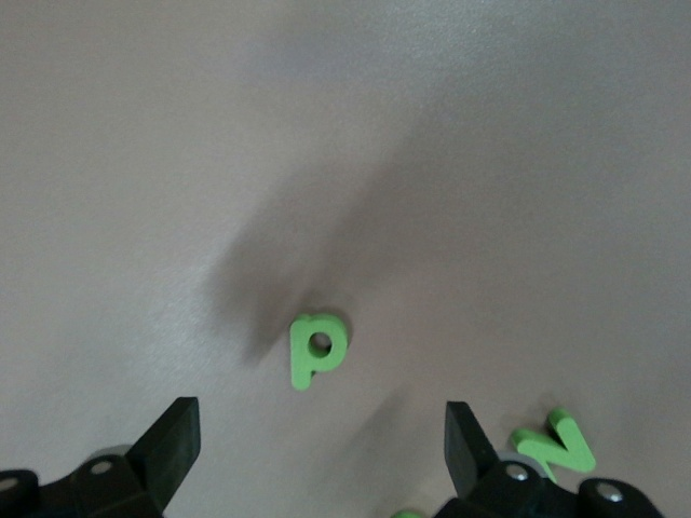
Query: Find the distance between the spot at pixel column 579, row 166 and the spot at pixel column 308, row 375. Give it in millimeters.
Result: About 150 millimeters.
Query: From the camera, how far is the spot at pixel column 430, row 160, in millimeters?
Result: About 177 millimeters.
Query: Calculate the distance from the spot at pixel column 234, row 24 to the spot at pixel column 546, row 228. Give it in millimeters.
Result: About 156 millimeters.
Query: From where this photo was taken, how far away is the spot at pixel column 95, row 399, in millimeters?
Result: About 197 millimeters.
